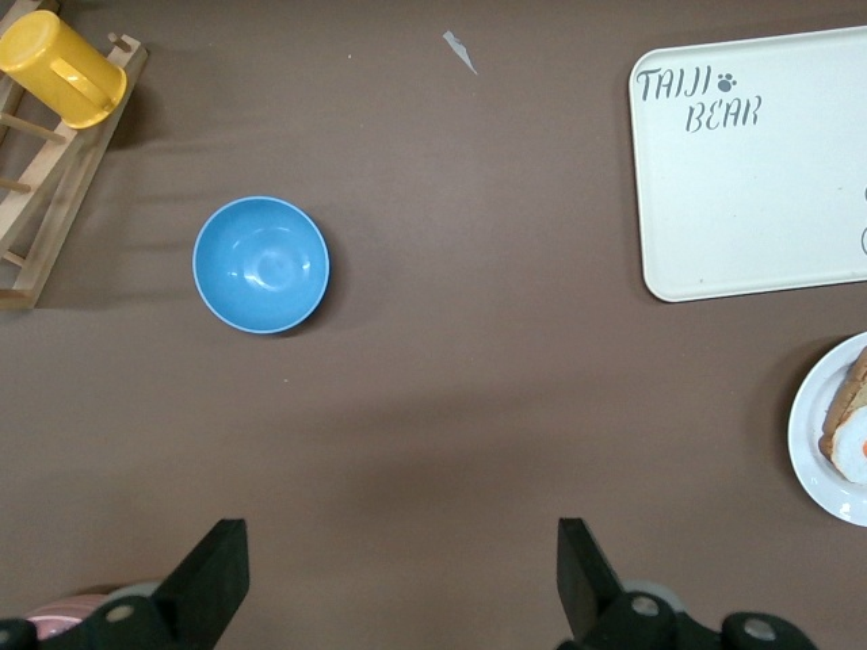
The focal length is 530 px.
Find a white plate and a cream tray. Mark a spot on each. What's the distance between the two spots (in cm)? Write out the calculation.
White plate: pixel (805, 436), depth ≈ 57.3 cm
Cream tray: pixel (759, 163), depth ≈ 56.1 cm
Gap across the image ≈ 30.4 cm
Depth gap = 57.3 − 56.1 = 1.2 cm
Distance = √(gap across the image² + depth gap²) = √(30.4² + 1.2²) = 30.4 cm
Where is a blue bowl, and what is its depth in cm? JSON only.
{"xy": [260, 264], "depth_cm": 55.6}
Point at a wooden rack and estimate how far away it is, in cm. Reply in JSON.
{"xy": [48, 203], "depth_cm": 55.4}
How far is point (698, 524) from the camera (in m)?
0.599
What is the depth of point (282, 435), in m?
0.585
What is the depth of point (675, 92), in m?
0.554
